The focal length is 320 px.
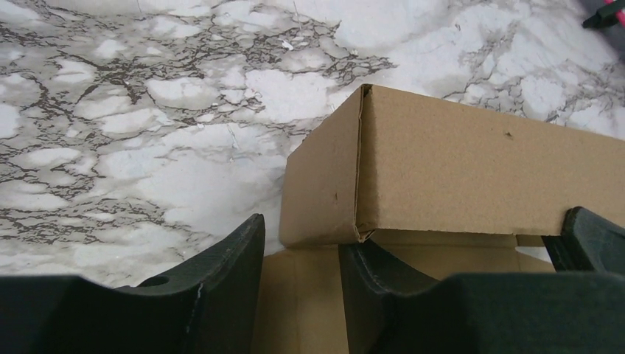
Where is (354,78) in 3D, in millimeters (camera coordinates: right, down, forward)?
(29, -77, 241)

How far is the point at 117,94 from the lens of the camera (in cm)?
17.8

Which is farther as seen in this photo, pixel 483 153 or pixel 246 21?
pixel 246 21

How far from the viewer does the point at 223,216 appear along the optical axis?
6.88 inches

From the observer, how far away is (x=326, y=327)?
0.164 m

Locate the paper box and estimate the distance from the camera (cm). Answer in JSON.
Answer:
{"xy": [472, 169], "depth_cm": 11.2}

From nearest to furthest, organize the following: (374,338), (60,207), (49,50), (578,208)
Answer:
(374,338) → (578,208) → (60,207) → (49,50)

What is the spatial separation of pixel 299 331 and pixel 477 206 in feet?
0.344

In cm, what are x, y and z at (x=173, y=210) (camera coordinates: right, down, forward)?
(-7.5, 1.6, 16.7)

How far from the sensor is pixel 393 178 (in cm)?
9.9

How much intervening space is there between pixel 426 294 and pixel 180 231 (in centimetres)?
15.0

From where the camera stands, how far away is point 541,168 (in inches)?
4.95

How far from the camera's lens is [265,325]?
0.511 ft

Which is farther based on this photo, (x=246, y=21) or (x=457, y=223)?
(x=246, y=21)

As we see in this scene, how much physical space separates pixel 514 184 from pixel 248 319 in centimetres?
10.8

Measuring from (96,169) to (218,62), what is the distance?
0.098 metres

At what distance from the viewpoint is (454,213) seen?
4.14 inches

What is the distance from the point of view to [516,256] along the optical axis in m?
0.212
